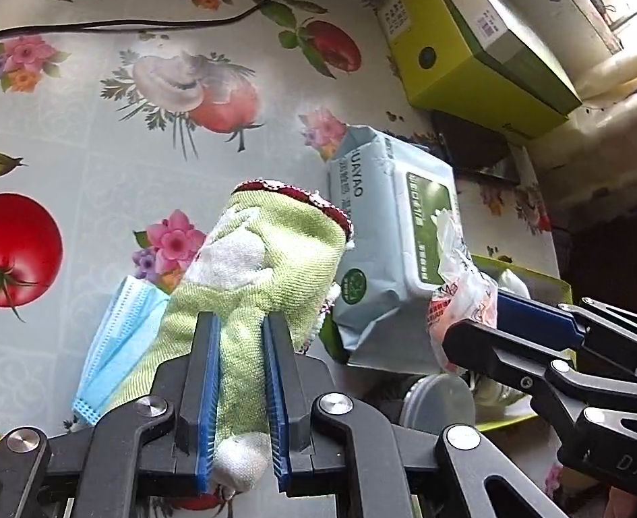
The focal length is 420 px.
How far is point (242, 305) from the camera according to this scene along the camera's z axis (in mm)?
128

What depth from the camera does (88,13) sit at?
243 millimetres

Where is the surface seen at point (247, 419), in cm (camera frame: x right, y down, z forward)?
(-2.0, 4.8, 11.6)

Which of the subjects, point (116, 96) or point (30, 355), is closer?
point (30, 355)

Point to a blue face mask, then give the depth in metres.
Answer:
(118, 340), 0.194 metres

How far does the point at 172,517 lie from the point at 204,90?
298 mm

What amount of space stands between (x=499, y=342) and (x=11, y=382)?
0.780 feet

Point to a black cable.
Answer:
[55,28]

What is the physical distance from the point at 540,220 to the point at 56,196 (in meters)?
0.595

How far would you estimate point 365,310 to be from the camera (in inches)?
10.74

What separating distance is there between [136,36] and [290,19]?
0.551 ft

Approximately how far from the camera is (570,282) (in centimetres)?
98.9

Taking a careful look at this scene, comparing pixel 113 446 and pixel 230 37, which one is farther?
pixel 230 37

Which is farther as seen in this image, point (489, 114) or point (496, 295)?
point (489, 114)

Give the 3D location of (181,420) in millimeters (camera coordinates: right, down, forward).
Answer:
(-26, 34, 77)

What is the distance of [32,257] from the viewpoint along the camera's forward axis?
0.637 feet

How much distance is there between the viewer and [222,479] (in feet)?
0.370

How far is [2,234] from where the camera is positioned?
185mm

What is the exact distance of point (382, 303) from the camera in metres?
0.265
